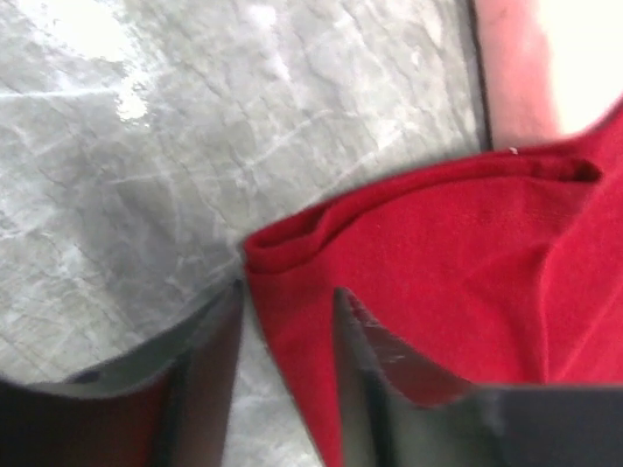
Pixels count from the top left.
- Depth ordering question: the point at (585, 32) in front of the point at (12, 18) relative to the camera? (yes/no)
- no
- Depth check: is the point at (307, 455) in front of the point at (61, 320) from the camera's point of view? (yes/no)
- no
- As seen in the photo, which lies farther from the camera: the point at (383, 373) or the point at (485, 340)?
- the point at (485, 340)
